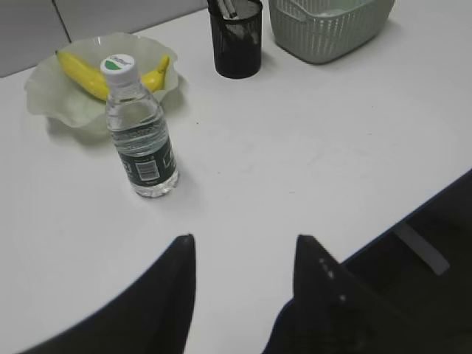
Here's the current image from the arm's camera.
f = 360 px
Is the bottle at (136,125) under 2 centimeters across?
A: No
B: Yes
A: No
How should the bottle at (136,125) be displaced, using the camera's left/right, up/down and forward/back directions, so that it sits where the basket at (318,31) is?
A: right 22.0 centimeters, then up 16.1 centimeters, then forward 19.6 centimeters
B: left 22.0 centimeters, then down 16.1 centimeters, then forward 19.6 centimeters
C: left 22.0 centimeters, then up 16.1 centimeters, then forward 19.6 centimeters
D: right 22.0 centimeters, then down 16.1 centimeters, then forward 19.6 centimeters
A: right 22.0 centimeters, then up 16.1 centimeters, then forward 19.6 centimeters
